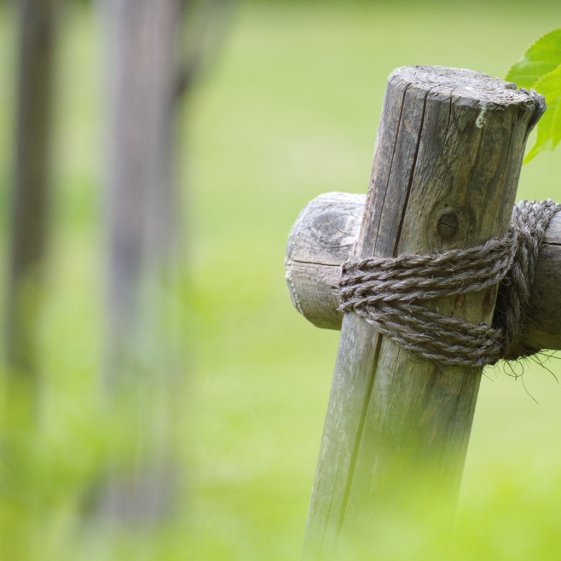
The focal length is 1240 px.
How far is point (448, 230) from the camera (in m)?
0.627
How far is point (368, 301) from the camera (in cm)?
63.9
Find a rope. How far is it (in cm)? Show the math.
Location: (448, 277)
Endpoints: (342, 310), (534, 268)
Span in the image = sqrt((534 - 342)**2 + (310 - 268)**2) = 197 px
Real span ~ 10.0 cm
Depth = focal length * real span / span in the image = 1240 * 10.0 / 197 = 62.9 cm
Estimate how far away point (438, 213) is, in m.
0.624
